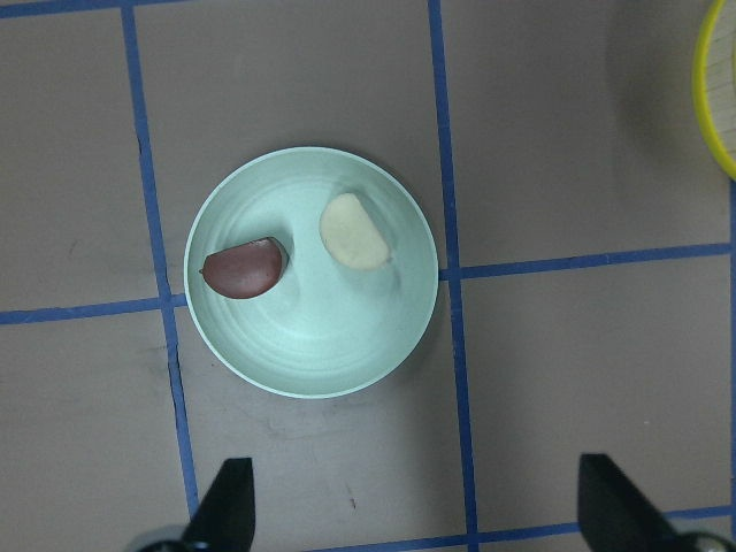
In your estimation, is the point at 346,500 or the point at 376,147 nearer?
the point at 376,147

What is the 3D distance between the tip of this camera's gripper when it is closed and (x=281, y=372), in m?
0.299

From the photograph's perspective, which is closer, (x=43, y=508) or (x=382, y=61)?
(x=382, y=61)

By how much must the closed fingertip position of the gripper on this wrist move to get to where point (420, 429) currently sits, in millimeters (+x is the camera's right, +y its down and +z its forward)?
(30, 77, 305)

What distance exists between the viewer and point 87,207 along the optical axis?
0.436 meters

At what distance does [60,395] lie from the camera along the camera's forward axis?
1.485 ft

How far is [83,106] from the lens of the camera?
1.402 feet

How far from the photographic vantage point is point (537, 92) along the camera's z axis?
1.431 ft

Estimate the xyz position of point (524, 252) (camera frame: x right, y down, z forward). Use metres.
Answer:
(0.129, -0.019, 0.451)

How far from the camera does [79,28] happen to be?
0.420m

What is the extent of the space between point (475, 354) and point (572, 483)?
0.149 metres

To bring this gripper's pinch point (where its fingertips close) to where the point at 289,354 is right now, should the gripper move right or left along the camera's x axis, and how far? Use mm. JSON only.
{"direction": "left", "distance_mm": 83}

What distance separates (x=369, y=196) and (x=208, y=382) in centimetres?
21.0

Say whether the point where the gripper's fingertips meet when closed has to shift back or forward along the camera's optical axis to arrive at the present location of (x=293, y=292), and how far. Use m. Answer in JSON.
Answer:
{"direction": "forward", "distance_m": 0.286}

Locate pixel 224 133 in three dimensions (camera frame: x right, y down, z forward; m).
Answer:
(-0.121, -0.115, 0.434)

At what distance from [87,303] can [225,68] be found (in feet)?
0.740

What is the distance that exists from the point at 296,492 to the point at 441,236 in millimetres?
258

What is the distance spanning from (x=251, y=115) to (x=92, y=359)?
9.65 inches

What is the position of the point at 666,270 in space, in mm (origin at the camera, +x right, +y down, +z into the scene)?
(251, -4, 455)

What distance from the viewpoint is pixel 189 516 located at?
1.537 ft

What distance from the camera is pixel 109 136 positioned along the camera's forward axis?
43.1cm

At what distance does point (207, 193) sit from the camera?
17.27 inches

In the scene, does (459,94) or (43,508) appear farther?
(43,508)

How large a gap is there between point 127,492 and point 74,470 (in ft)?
0.161

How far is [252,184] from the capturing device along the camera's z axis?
1.405 feet
